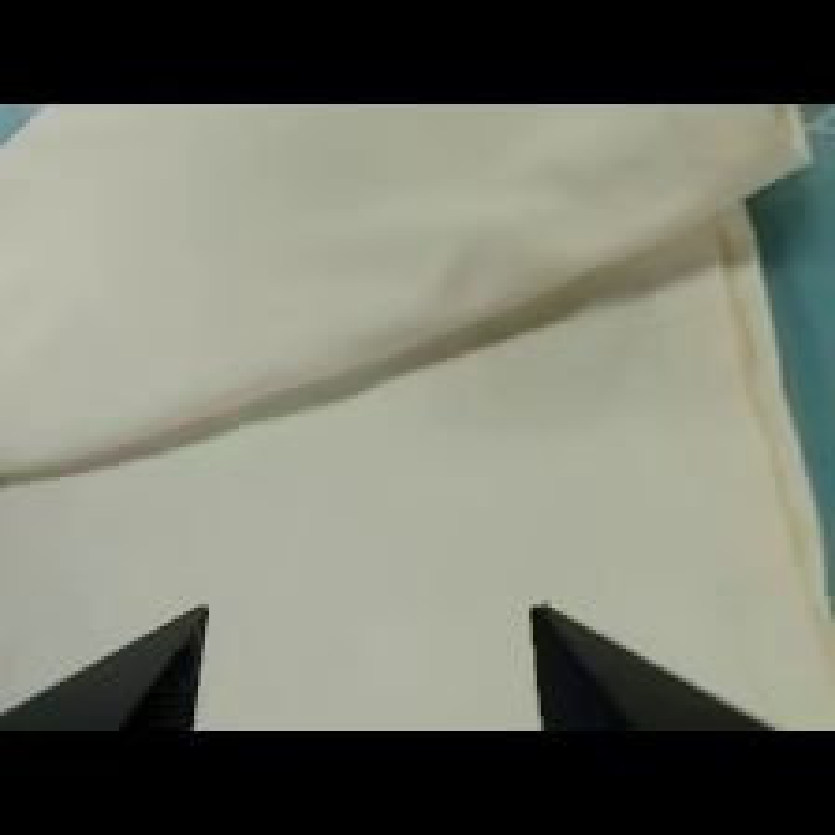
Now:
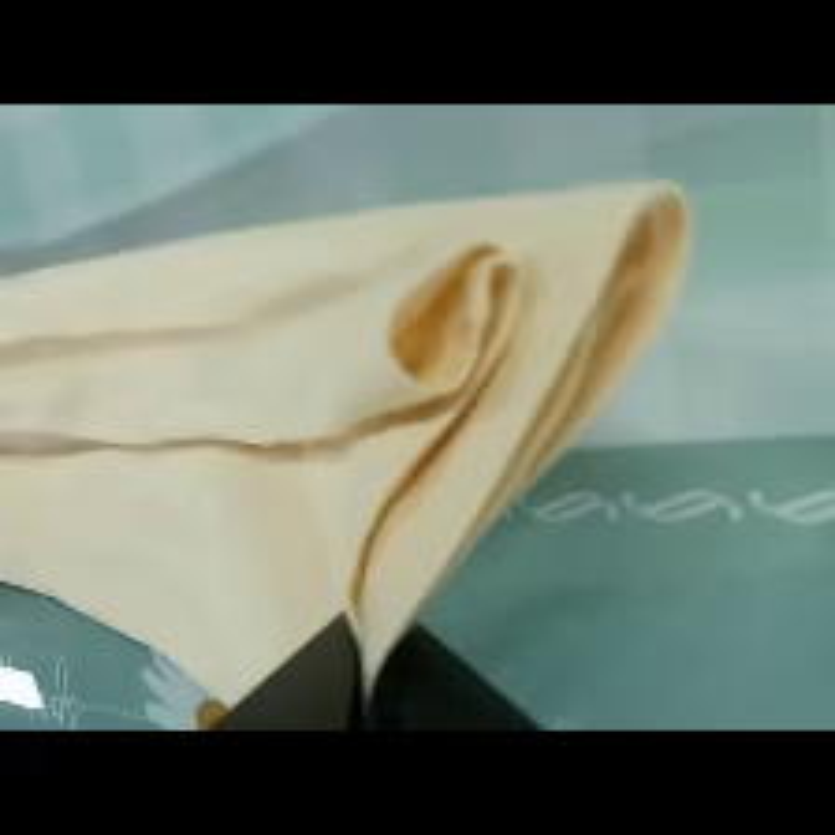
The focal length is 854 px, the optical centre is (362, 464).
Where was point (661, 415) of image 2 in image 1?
out of view
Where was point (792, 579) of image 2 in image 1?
out of view
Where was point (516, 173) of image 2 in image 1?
out of view
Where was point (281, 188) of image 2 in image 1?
out of view
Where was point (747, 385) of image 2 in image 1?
out of view
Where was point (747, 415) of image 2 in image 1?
out of view
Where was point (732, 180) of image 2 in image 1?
out of view
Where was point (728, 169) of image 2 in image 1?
out of view
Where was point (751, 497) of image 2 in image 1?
out of view
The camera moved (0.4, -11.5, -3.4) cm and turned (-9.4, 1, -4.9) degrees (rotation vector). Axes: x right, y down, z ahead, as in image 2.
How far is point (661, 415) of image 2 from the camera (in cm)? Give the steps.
Same point in image 1: out of view, so can't triangulate
Depth by eye: about 22.9 cm
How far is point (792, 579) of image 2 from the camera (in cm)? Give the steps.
Same point in image 1: out of view, so can't triangulate
Depth by eye: about 22.3 cm
